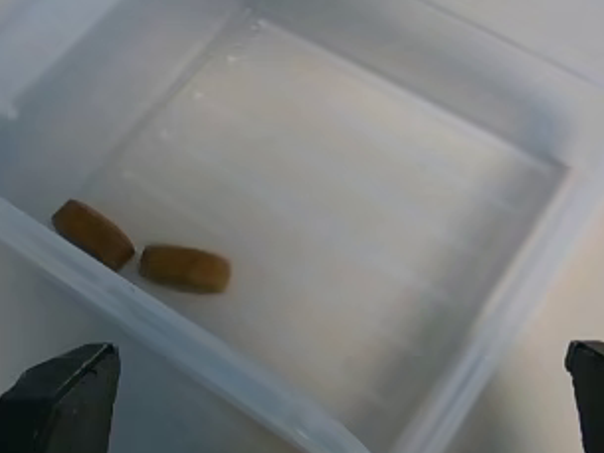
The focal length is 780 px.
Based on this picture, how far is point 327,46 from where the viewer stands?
229 mm

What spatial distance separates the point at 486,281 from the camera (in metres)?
0.190

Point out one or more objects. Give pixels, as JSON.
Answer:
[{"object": "box", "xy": [294, 186]}]

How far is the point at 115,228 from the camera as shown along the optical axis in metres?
0.188

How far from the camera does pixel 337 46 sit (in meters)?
0.227

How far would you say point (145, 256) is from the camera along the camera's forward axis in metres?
0.187

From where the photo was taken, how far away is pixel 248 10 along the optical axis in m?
0.236

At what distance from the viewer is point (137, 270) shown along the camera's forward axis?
192 mm
